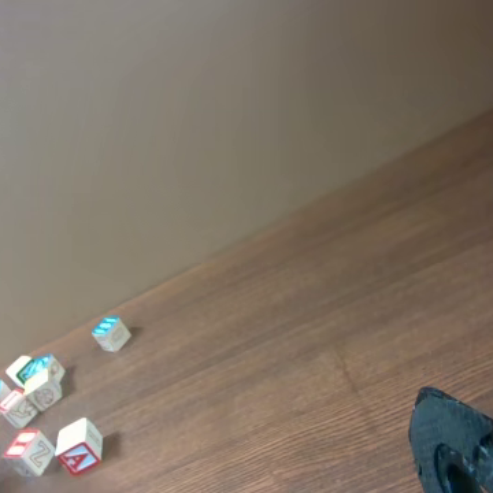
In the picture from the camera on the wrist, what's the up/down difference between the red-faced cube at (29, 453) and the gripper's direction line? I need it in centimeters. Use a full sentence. In the eye-in-hand camera, the up/down gap between the gripper's aim and the red-faced cube at (29, 453) is 27.6 centimetres down.
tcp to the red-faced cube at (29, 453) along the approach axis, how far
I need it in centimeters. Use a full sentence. The forward distance from the fingertips along the gripper's axis to the red-faced cube at (29, 453) is 22.0 centimetres.
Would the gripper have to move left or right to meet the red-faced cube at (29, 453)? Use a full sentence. Horizontally, the red-faced cube at (29, 453) is offset from the gripper to the left.
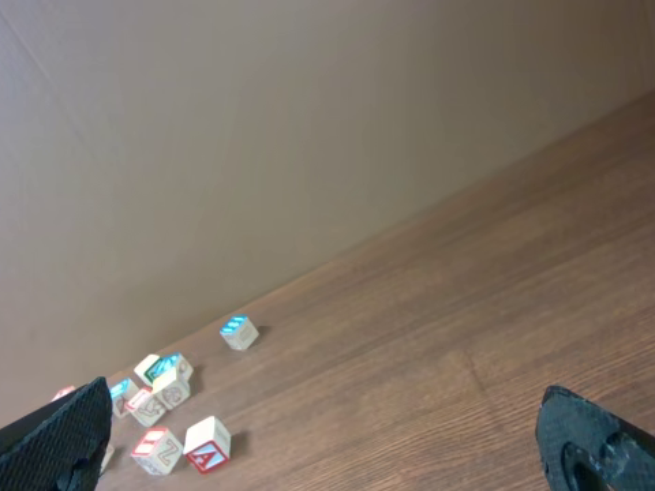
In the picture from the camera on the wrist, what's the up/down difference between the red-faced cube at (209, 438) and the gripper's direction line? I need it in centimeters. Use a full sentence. In the eye-in-hand camera, the up/down gap between the gripper's aim and the red-faced cube at (209, 438) is 23.7 centimetres down.
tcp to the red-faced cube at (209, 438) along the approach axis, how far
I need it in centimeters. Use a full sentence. The forward distance from the fingertips along the gripper's axis to the red-faced cube at (209, 438) is 20.2 centimetres.
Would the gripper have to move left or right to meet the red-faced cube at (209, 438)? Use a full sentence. Horizontally, the red-faced cube at (209, 438) is offset from the gripper to the left.
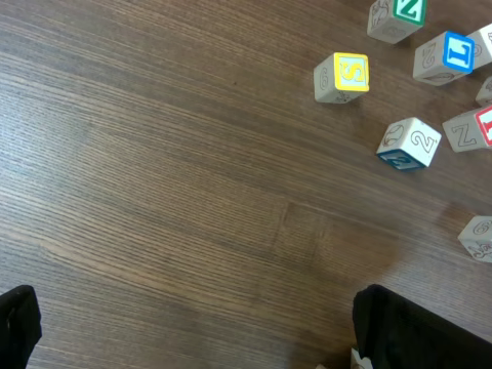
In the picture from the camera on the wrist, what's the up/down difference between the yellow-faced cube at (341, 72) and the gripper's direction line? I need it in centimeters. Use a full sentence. In the eye-in-hand camera, the up/down gap between the gripper's aim and the yellow-faced cube at (341, 72) is 3.9 centimetres up.
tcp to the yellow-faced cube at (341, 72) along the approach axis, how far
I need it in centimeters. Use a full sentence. The forward distance from the fingertips along the gripper's axis to the yellow-faced cube at (341, 72) is 19.4 centimetres.
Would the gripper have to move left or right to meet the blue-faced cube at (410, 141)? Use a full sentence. Horizontally, the blue-faced cube at (410, 141) is offset from the gripper to the right.
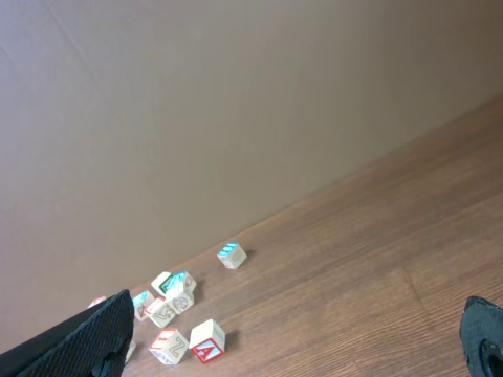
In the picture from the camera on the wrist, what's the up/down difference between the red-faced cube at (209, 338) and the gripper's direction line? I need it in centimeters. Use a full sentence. In the eye-in-hand camera, the up/down gap between the gripper's aim and the red-faced cube at (209, 338) is 23.8 centimetres down.
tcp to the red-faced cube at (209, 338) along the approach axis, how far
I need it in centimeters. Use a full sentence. The forward distance from the fingertips along the gripper's axis to the red-faced cube at (209, 338) is 20.0 centimetres.
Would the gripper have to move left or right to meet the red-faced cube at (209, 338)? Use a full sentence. Horizontally, the red-faced cube at (209, 338) is offset from the gripper to the left.
